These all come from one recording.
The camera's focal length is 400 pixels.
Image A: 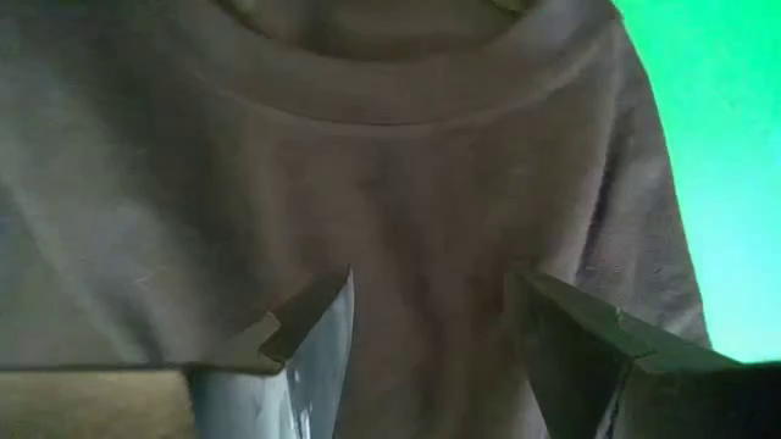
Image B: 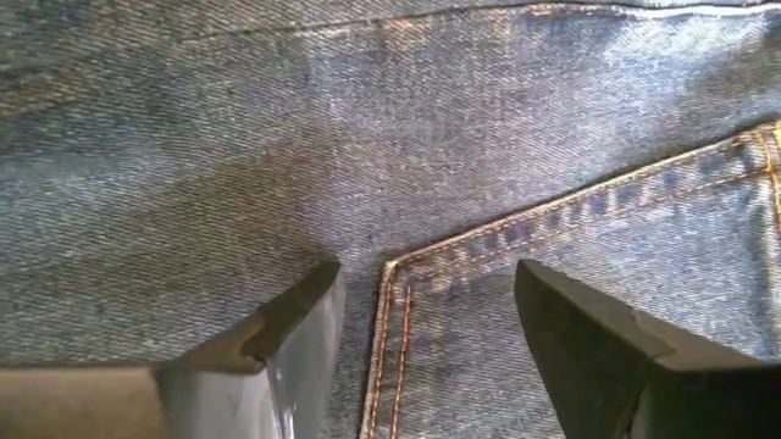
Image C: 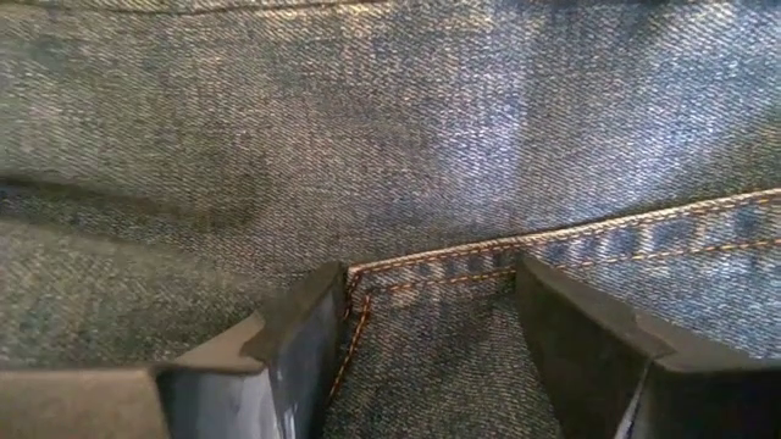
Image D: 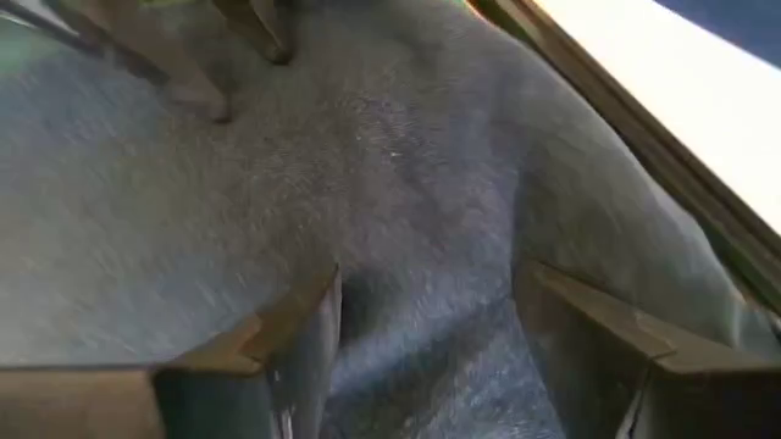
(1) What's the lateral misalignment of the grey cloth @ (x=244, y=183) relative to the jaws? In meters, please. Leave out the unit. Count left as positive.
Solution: 0.058
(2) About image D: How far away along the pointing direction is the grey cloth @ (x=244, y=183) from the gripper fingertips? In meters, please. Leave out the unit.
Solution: 0.030
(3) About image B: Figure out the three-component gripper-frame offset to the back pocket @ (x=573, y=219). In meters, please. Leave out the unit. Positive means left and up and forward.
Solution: (-0.046, 0.013, 0.020)
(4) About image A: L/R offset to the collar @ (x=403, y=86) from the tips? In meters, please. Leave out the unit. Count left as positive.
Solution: 0.006
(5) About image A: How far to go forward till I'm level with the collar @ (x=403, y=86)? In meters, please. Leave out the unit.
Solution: 0.041
